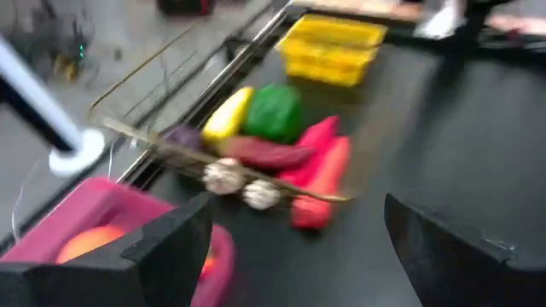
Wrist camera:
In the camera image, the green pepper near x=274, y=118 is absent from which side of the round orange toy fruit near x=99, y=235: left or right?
left

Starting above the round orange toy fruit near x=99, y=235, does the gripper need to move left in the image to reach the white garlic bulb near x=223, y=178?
no

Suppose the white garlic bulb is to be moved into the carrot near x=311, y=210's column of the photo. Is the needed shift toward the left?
no

